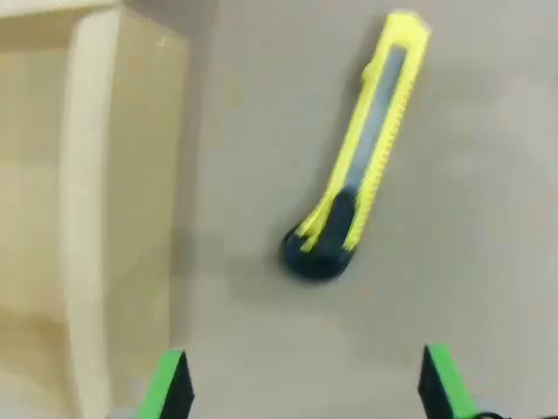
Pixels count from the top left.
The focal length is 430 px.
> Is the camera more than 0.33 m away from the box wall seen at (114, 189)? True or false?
false
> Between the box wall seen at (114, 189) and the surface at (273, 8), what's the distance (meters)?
0.126
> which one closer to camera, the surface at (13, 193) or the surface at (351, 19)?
surface at (351, 19)
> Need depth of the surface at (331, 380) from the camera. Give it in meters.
0.248
